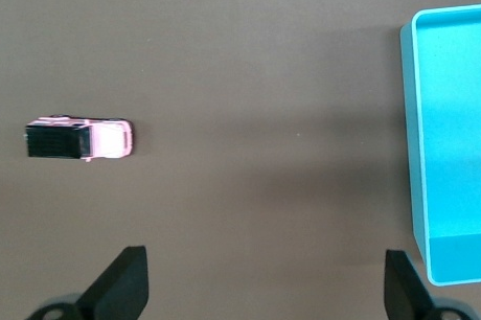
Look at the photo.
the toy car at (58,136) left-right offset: 10in to the left
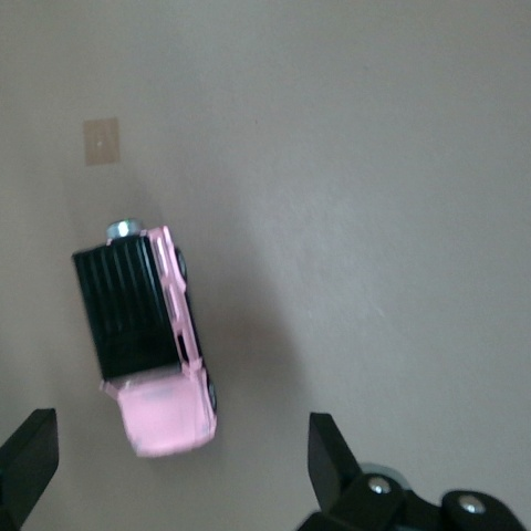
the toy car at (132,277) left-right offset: 1in to the left
